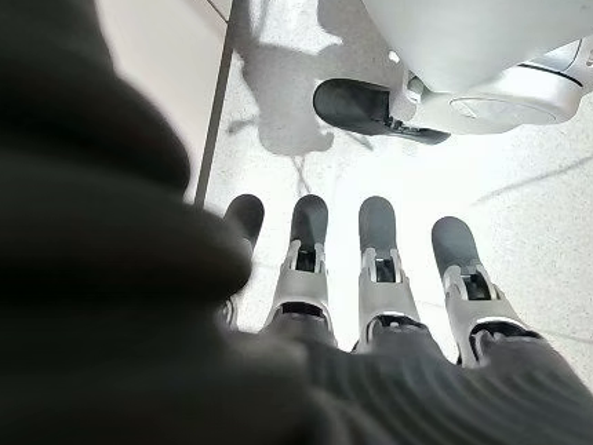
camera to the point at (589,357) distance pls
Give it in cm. 53.7 centimetres
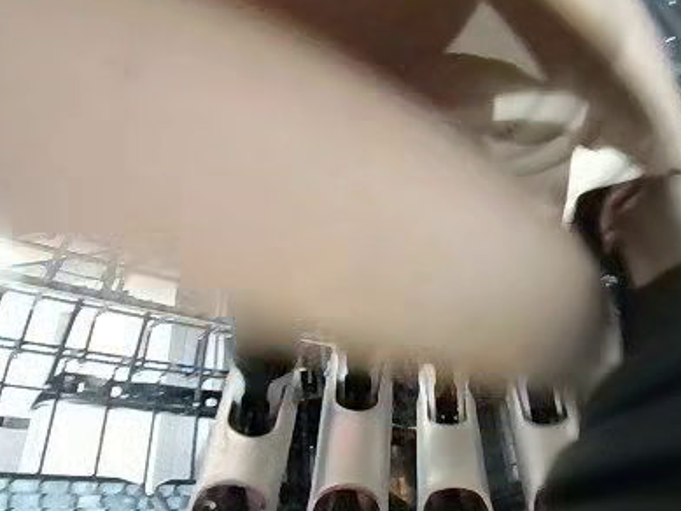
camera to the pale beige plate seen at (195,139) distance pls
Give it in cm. 5.9 centimetres
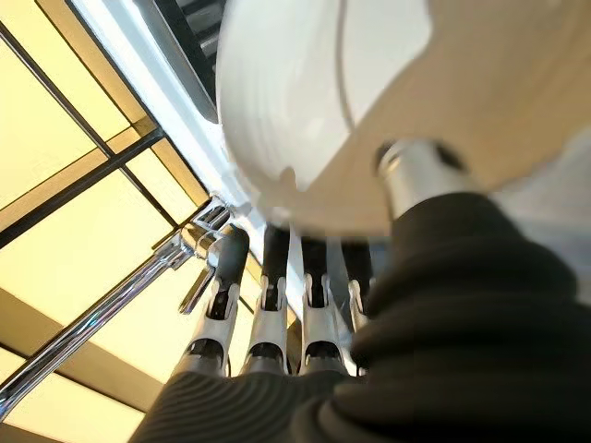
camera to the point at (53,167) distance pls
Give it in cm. 31.0 centimetres
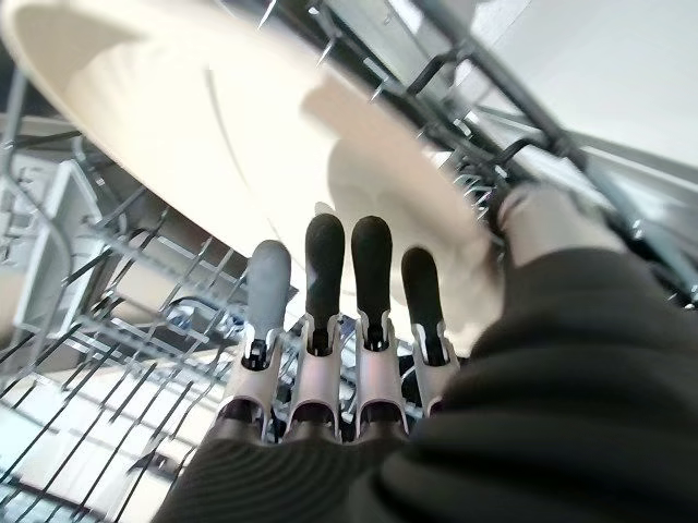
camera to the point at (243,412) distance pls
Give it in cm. 8.7 centimetres
